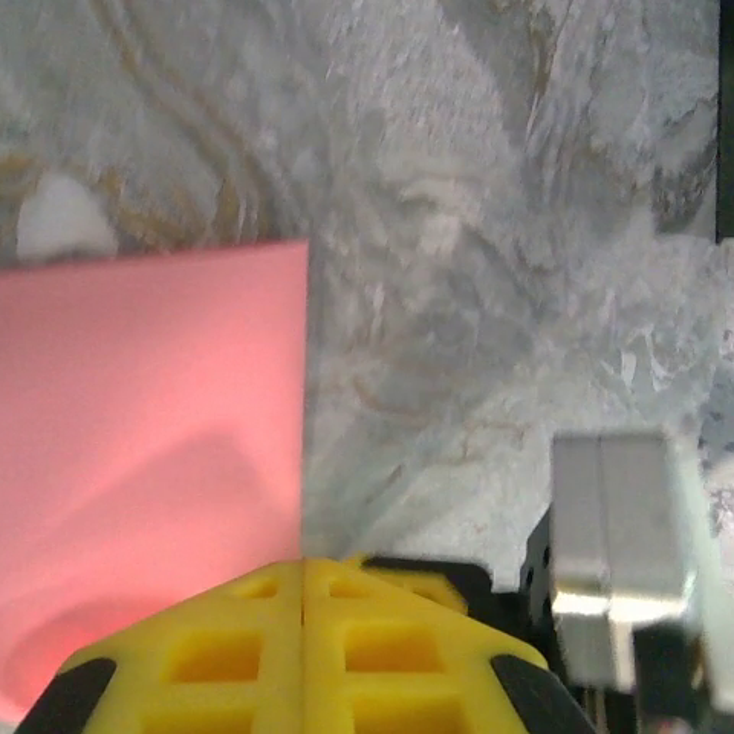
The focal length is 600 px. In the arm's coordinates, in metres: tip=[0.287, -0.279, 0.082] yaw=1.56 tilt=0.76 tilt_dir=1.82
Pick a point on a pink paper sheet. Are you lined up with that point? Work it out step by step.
Pink paper sheet: at (106, 409)
Going straight down, the gripper lands at: (102, 461)
Error right in the image ~ 0.002 m
Error up in the image ~ 0.013 m
Image right, in the arm's axes = (cos(yaw), sin(yaw)) = (cos(1.56), sin(1.56)) = (0.011, 1.000)
Image up, in the arm's axes = (-sin(yaw), cos(yaw)) = (-1.000, 0.011)
Move = error right * image right + error up * image up = 0.002 * (0.011, 1.000) + 0.013 * (-1.000, 0.011) = (-0.013, 0.002) m
New position = tip + move = (0.287, -0.279) + (-0.013, 0.002) = (0.274, -0.277) m
Length of the move = sqrt((-0.013)**2 + 0.002**2) = 0.013 m
Lined up (within 0.02 m)? 0.013 < 0.02, so yes
